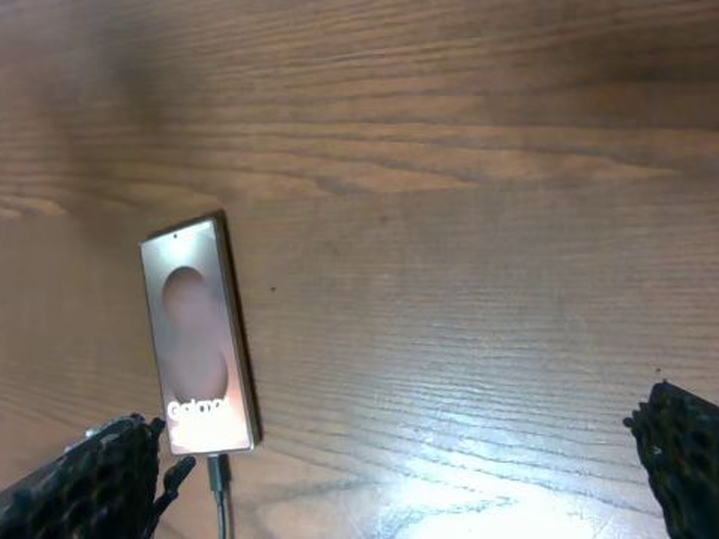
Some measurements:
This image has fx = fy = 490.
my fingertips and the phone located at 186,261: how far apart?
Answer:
11.5 inches
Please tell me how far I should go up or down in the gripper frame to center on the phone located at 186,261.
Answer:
2.7 inches down
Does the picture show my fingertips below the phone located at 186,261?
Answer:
yes
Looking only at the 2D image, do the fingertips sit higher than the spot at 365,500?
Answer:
yes
